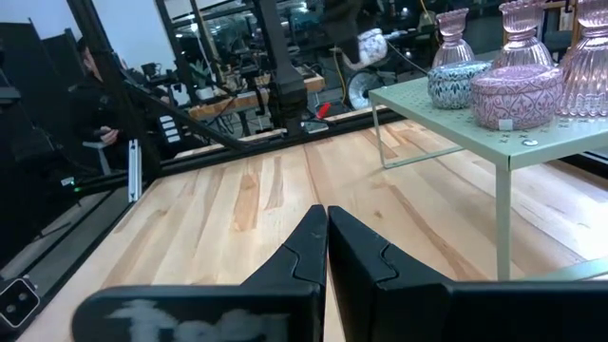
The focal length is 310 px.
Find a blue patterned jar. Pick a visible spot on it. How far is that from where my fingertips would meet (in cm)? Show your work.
Where the fingertips would meet: pixel (333, 223), depth ≈ 10.9 cm
Blue patterned jar: pixel (450, 76), depth ≈ 30.7 cm
Forward = object depth - fingertip depth = 30.7 - 10.9 = 19.8 cm
Right of the fingertips ≈ 13.7 cm
Down from the fingertips ≈ -11.3 cm
Distance = √(forward² + right² + down²) = √(19.8² + 13.7² + (-11.3)²) = 26.6 cm
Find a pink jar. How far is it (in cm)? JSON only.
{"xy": [516, 91], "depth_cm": 22.5}
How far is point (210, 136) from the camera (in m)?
0.757
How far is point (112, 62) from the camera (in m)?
0.657
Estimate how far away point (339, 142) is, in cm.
71.0
